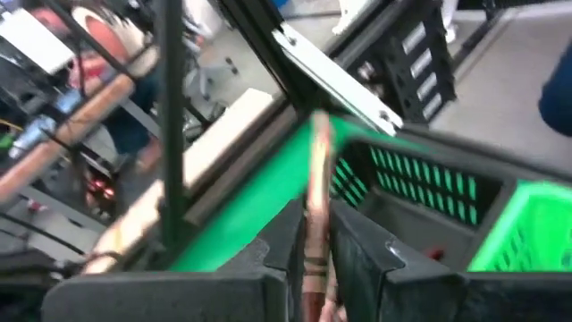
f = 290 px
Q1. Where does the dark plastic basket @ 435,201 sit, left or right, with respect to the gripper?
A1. right

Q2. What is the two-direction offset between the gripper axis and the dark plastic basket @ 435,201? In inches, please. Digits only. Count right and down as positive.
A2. [3.5, 1.3]

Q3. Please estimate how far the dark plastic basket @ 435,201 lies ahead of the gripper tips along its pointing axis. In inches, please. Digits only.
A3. 3.0

